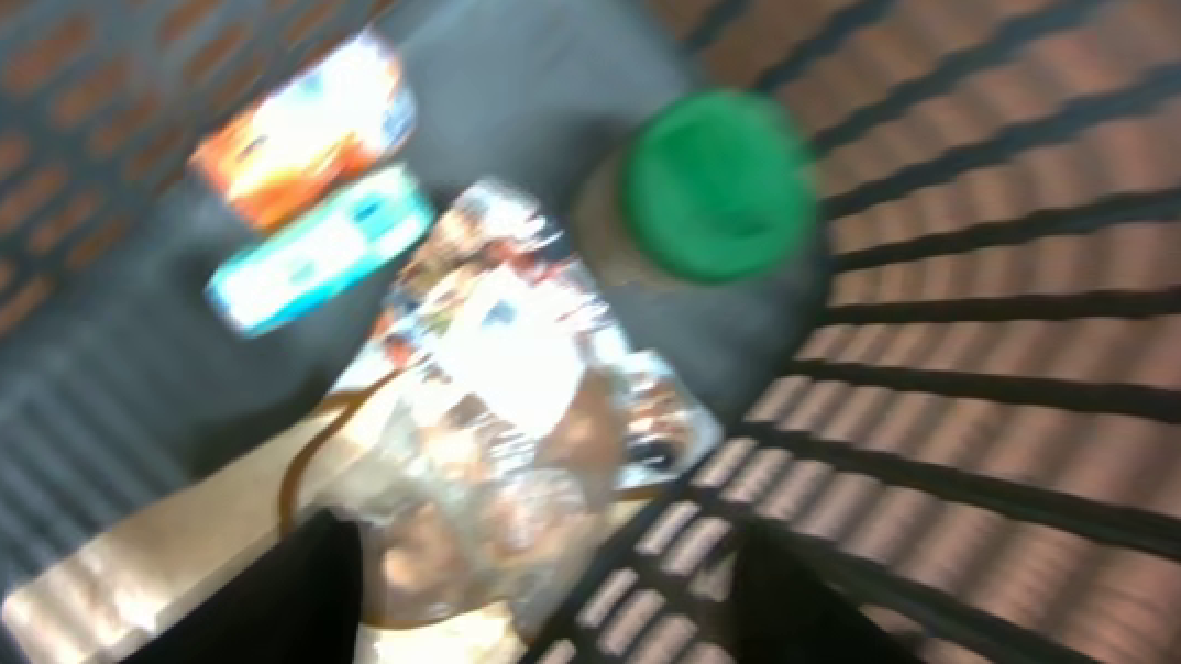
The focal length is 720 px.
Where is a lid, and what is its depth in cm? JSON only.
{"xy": [718, 194], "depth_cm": 24.5}
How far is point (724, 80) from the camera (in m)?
0.322
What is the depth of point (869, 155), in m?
0.292
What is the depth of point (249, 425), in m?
0.285
